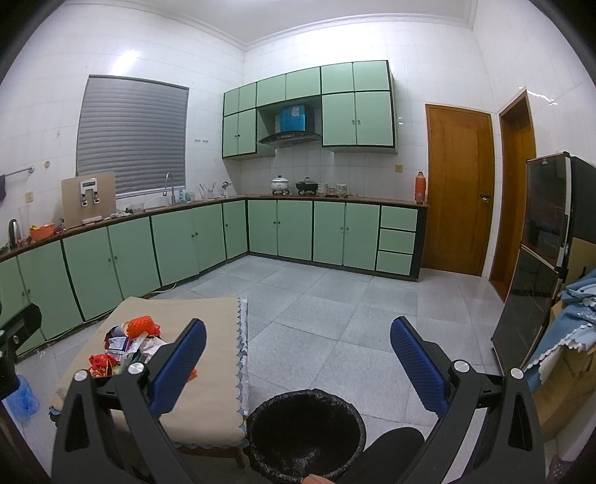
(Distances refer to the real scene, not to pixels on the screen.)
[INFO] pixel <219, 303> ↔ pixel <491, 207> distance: 9.8 ft.
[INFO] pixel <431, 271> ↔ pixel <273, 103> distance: 9.5 ft.
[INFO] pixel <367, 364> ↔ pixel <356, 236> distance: 4.8 ft.
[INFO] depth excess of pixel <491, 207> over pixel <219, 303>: 3.9 ft.
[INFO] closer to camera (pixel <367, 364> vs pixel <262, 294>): Pixel <367, 364>.
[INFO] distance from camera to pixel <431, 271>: 8.1 ft.
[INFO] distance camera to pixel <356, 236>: 7.7 ft.
